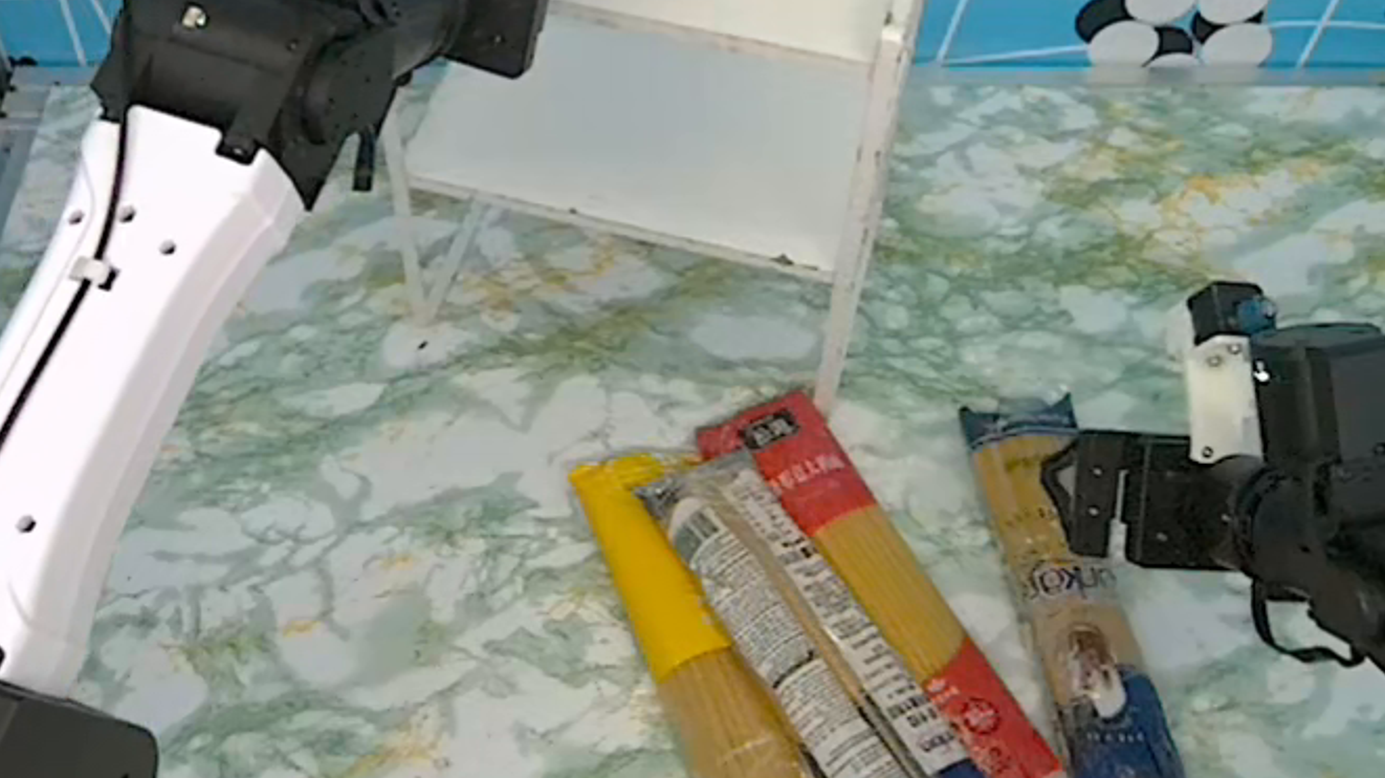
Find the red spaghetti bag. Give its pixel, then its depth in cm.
(780, 441), 98.4 cm
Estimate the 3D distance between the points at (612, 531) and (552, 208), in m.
0.203
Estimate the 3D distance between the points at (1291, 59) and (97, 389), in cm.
106.9
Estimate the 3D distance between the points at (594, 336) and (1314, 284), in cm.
51.5
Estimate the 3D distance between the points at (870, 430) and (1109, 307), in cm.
20.6
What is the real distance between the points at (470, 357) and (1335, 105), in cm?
70.1
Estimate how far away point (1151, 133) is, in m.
1.194
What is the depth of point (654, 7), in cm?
79.6
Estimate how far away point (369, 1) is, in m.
0.557
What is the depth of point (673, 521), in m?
0.930
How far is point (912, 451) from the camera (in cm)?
101.4
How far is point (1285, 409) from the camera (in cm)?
69.5
